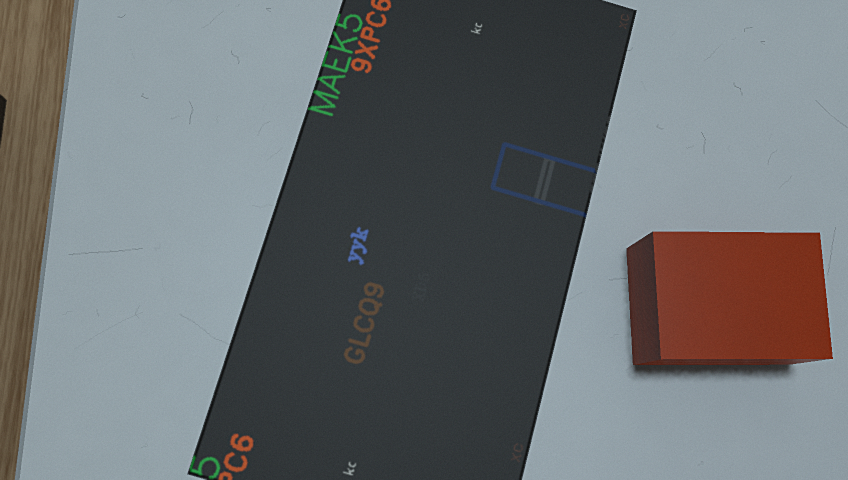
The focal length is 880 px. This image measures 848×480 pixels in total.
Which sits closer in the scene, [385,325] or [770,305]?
[385,325]

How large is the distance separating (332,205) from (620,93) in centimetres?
13.1

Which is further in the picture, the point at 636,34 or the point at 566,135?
the point at 636,34

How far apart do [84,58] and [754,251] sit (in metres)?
0.204

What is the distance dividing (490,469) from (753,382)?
0.400 feet

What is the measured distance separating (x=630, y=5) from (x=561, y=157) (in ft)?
0.385

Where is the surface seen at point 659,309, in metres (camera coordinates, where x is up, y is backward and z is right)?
(-0.019, -0.240, 0.064)

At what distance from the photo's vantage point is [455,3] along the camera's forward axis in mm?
195

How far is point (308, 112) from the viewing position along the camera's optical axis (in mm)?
188

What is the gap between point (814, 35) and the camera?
0.288 m

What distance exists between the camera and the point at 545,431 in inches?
10.04

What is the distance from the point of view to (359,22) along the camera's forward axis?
19.2 cm

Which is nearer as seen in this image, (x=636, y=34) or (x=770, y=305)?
(x=770, y=305)

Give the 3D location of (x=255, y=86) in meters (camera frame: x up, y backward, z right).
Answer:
(0.047, -0.269, -0.051)

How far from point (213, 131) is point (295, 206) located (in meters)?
0.094

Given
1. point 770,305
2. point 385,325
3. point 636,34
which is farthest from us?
point 636,34

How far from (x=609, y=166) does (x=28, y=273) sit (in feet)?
3.046

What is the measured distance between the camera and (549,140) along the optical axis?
0.190 metres

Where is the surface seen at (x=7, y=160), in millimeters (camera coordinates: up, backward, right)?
(96, -1064, -501)

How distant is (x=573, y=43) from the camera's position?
0.641 ft

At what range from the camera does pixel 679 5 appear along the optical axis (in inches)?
11.28

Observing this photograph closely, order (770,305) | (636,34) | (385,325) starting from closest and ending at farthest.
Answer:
(385,325), (770,305), (636,34)

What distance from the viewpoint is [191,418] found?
0.814 feet
